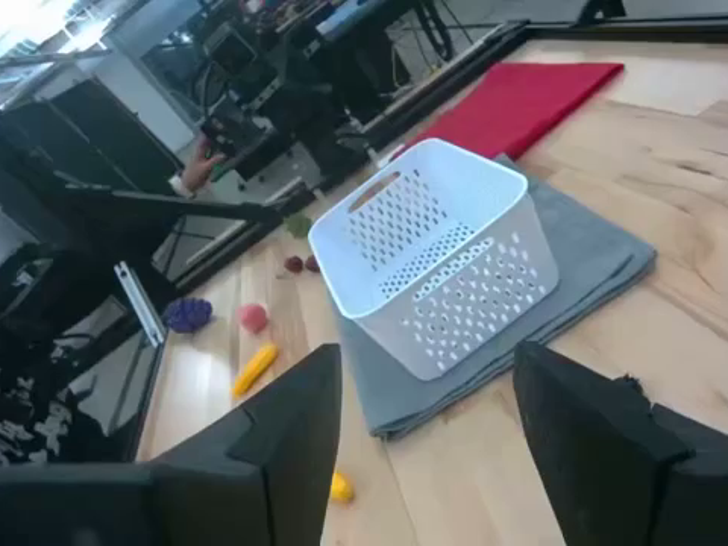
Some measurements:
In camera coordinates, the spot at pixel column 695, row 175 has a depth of 0.351 m.
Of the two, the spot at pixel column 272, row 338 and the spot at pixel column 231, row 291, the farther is the spot at pixel column 231, row 291.
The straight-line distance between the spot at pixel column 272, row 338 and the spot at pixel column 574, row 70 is 0.477 m.
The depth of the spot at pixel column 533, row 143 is 0.525 m.
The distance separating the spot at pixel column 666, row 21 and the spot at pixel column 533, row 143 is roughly 0.195 m.
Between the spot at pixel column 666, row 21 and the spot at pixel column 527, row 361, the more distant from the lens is the spot at pixel column 666, row 21.
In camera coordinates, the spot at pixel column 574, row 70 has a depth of 0.582 m.
